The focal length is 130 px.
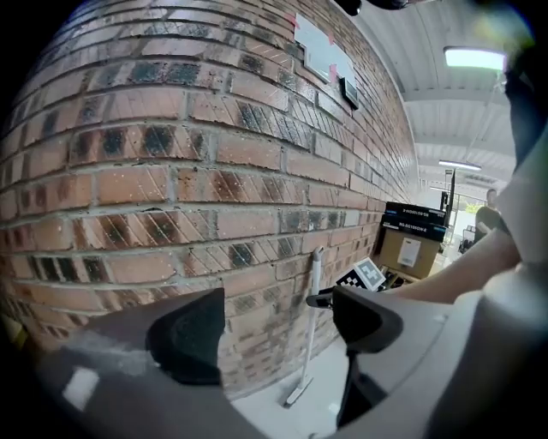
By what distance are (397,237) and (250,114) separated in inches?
33.94

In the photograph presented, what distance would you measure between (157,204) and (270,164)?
18.3 cm

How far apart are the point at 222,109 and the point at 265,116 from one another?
0.074 m

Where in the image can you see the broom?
(312, 326)

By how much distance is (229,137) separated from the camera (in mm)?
167

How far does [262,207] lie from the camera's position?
0.742 ft

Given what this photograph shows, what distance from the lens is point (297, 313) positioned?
37.5cm

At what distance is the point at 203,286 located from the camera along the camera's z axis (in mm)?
195

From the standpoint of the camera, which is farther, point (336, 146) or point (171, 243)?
point (336, 146)

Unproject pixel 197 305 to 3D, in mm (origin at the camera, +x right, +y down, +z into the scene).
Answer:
(-43, 44, 56)

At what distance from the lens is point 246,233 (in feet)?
0.723

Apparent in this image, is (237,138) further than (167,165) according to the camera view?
Yes

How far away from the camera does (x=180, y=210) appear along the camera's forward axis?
6.14 inches

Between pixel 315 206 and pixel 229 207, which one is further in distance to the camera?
pixel 315 206

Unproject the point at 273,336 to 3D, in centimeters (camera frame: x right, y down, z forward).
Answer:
(-1.4, 36.5, 34.0)

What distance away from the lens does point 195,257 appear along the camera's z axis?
181 millimetres

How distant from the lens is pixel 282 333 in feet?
1.192

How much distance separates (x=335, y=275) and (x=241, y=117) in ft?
1.756
